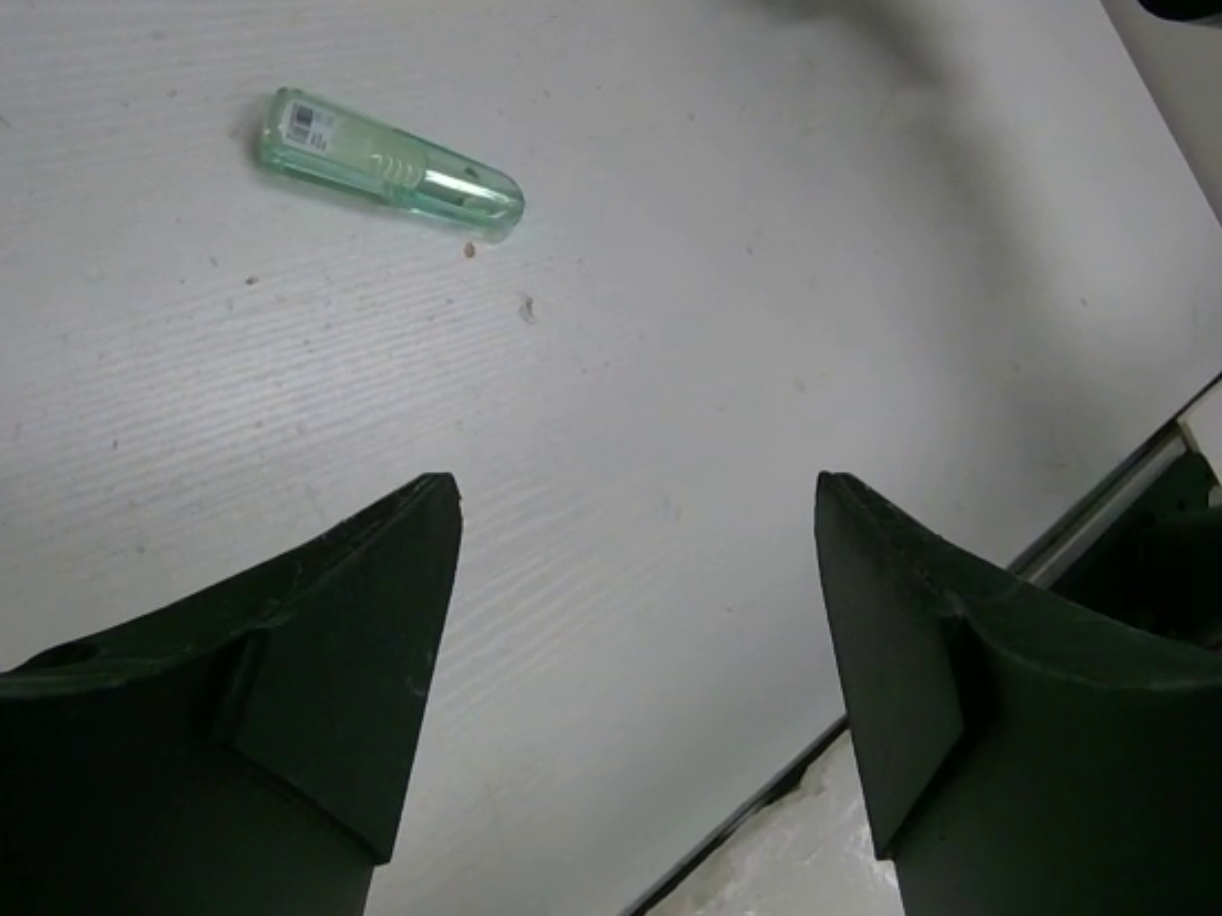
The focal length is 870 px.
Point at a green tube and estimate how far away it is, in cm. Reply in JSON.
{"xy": [316, 140], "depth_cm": 26.2}
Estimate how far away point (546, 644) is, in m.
0.267
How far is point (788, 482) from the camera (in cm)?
33.7
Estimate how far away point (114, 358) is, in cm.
22.8
